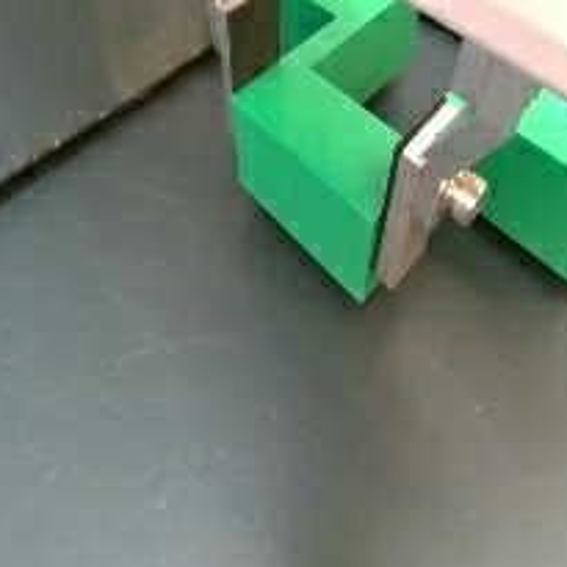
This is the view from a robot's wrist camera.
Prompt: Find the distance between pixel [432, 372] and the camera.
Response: About 13.7 cm

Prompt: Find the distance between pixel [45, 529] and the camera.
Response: About 11.7 cm

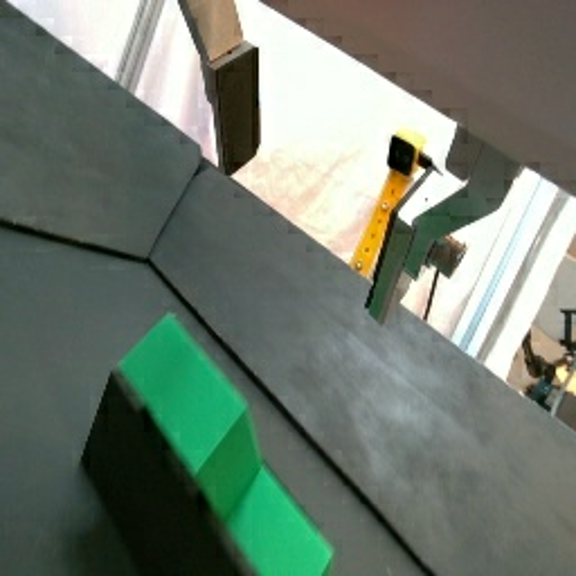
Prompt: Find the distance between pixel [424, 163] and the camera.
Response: About 51.2 cm

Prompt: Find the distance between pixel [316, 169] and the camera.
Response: About 64.2 cm

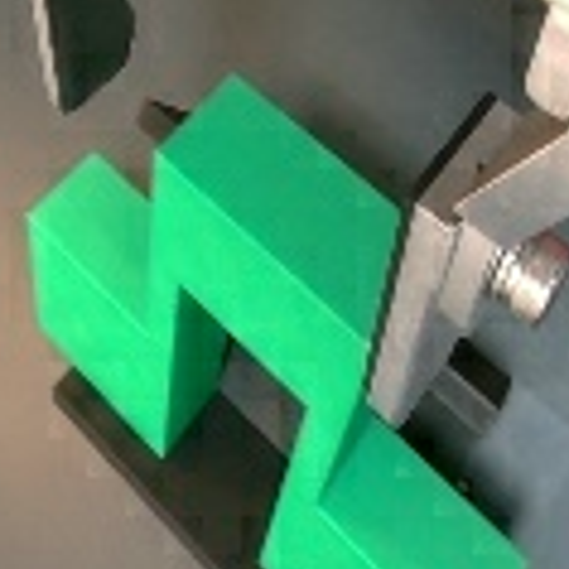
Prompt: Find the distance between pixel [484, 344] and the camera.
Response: About 24.4 cm

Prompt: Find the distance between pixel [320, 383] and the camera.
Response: About 17.5 cm

